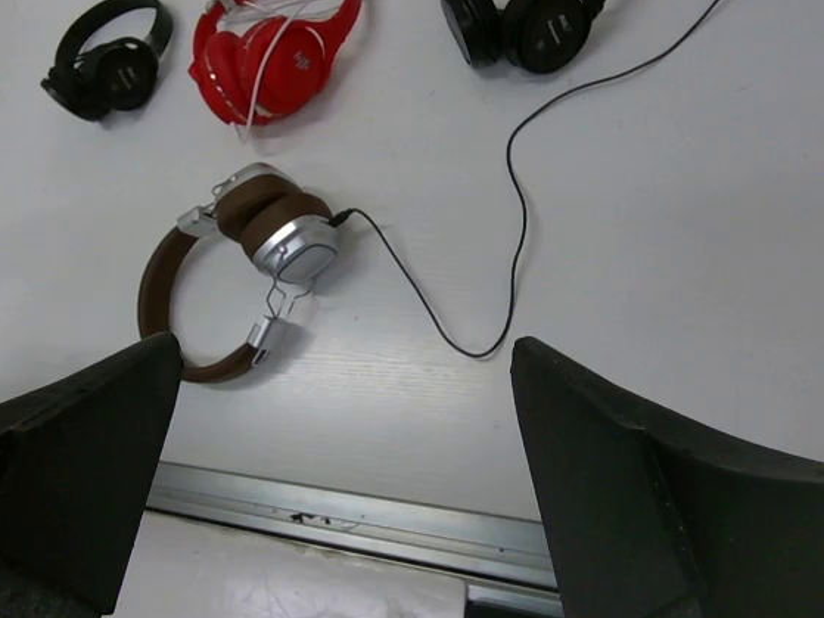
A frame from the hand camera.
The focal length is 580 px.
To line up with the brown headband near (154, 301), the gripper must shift left.
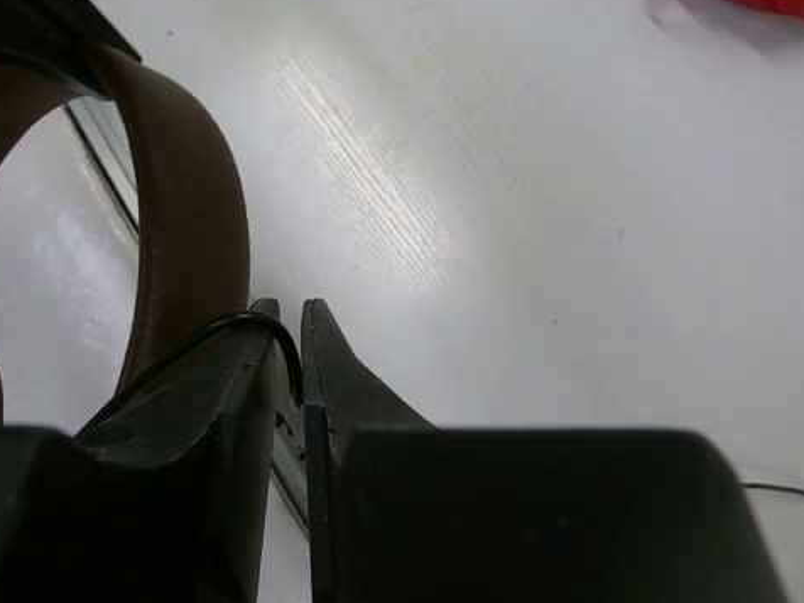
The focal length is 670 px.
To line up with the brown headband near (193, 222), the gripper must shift left.
